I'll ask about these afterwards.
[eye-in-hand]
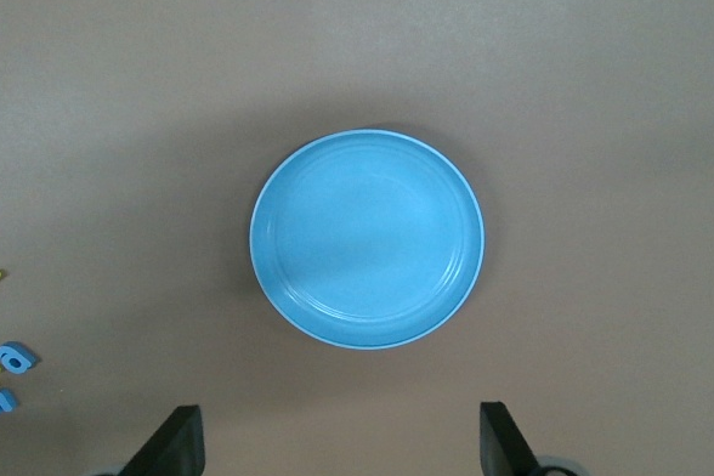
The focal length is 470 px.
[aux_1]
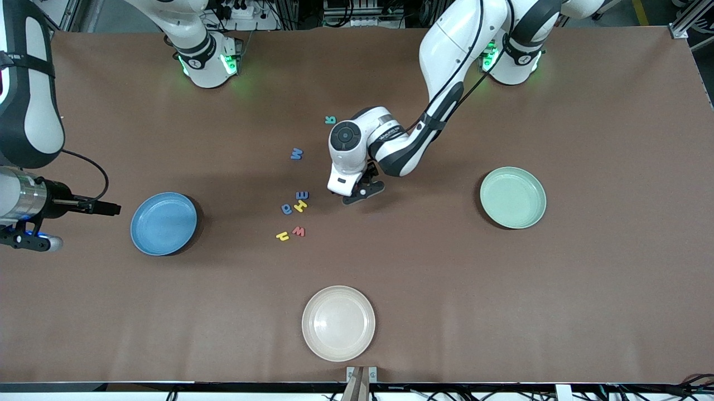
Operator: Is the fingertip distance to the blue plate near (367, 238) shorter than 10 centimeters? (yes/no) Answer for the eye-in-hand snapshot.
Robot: no
